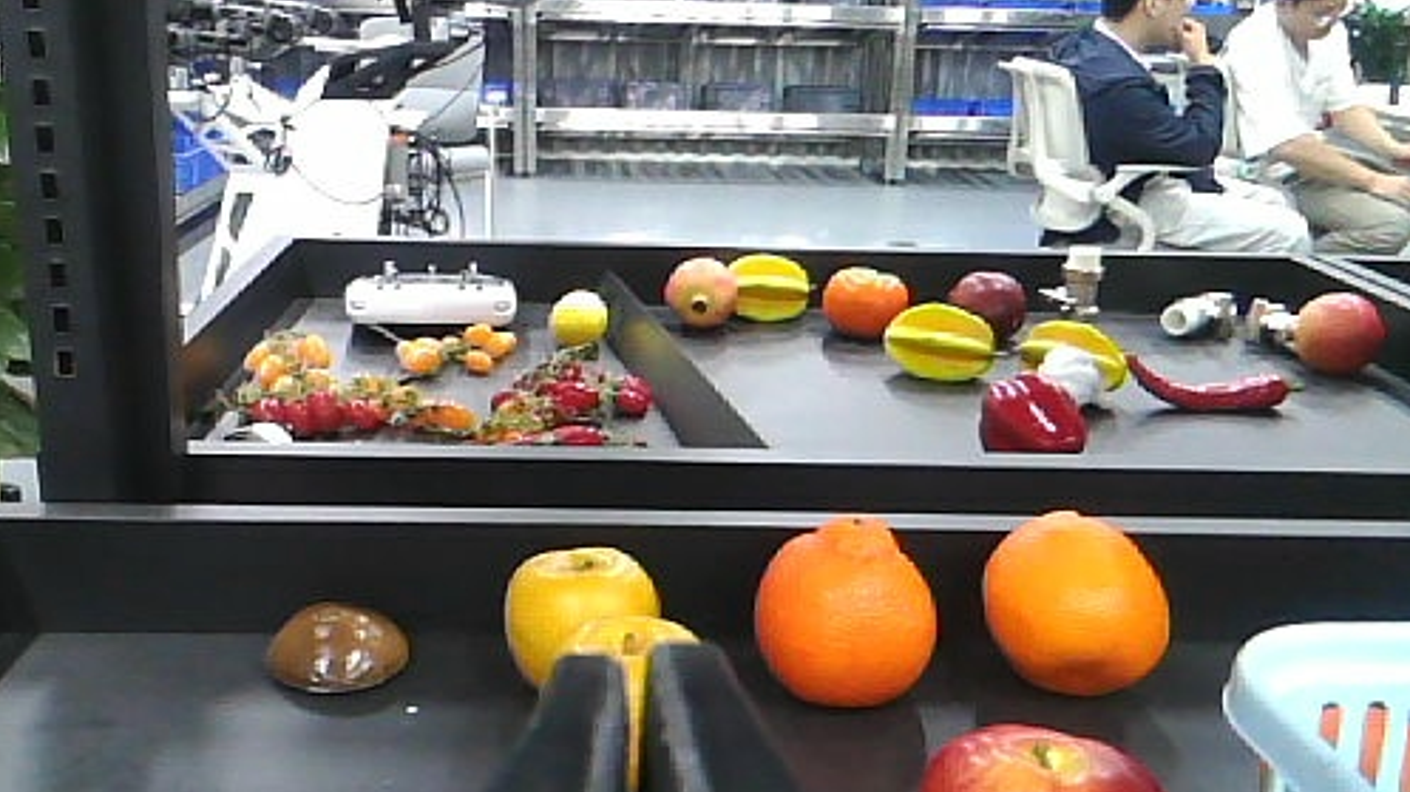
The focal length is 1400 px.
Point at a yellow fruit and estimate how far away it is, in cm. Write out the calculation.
Location: (571, 586)
Edges: (506, 637), (633, 561)
Size in pixels = sqrt((633 - 506)^2 + (637 - 561)^2) = 148 px
Real size: about 7.7 cm
Distance from the camera = focal length * real size / size in pixels = 1400 * 7.7 / 148 = 72.8 cm
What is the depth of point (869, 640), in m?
0.719
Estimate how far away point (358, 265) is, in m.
1.587
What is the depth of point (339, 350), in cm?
139.6
